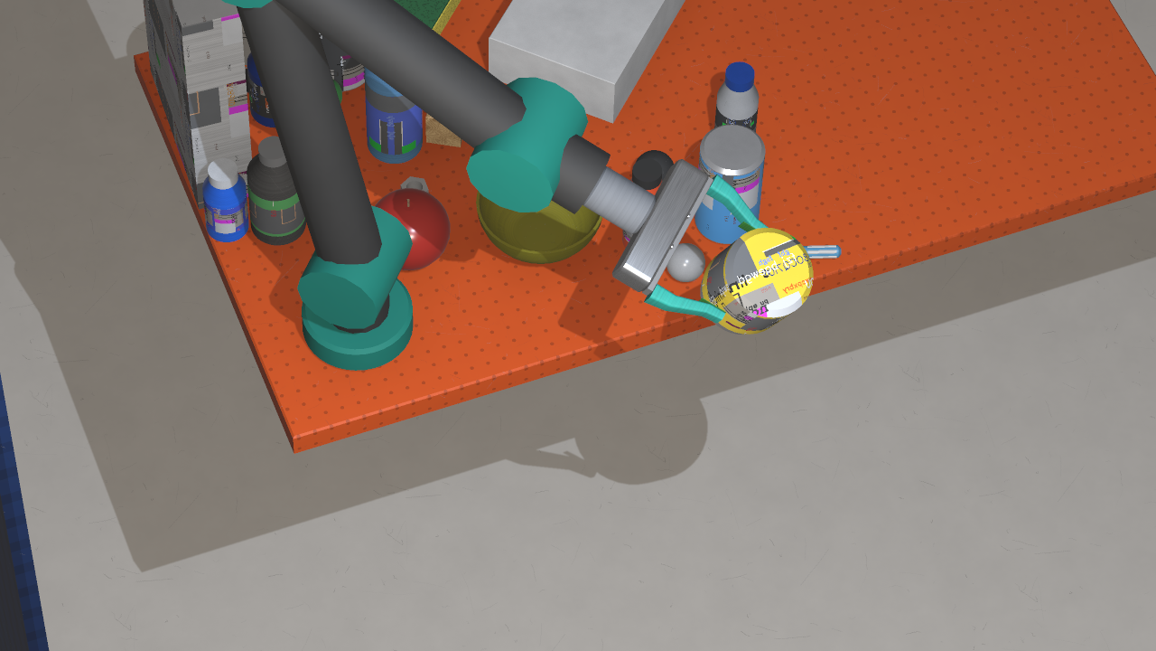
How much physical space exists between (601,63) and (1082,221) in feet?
3.833

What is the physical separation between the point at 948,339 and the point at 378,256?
1.288 m

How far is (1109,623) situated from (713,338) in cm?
62.5

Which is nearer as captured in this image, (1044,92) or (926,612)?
(1044,92)

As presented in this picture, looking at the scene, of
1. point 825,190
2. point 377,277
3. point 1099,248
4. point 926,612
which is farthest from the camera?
point 1099,248

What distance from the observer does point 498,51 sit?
3989mm

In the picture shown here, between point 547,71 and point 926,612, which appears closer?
point 547,71

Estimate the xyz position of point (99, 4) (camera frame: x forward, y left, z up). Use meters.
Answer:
(5.114, 0.644, 0.432)

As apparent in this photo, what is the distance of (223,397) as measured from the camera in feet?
15.560

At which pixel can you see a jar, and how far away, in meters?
(758, 280), 3.481 meters

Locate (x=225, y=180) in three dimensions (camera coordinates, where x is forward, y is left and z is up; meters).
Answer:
(3.826, 0.355, 0.146)

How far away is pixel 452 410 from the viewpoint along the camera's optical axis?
4738mm

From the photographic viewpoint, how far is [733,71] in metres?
3.884

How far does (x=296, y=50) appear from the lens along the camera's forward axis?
3477mm

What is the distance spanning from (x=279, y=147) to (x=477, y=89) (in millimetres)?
415

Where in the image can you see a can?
[740,169]

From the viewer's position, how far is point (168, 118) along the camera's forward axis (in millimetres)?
3978

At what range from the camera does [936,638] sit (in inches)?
179.51

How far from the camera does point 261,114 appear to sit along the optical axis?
3973 mm
